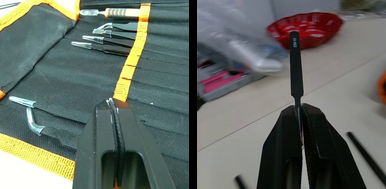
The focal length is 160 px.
(1) Is the separation between the point at (385, 133) and the camera under 10 cm?
Solution: no
(2) Give the depth of the tweezers @ (295, 67) relative to the camera. Roughly is fine. Reply in plain English.
Solution: Looks like 11 cm.
(3) What distance is the point at (290, 133) from the camera at? Roughly is fine. Reply in plain English.
Solution: About 7 cm from the camera.
(4) camera to the point at (230, 24) distance pls
Roughly is fine. Reply in plain English.
Solution: Maybe 33 cm.
(5) depth from camera for the point at (210, 94)
Roughly is fine. Reply in plain English.
Solution: The camera is 33 cm from the point at (210, 94).
(6) Okay, the point at (362, 103) versus the point at (348, 150): which one's closer to the camera? Reply in plain English.
Solution: The point at (348, 150), by the look of it.
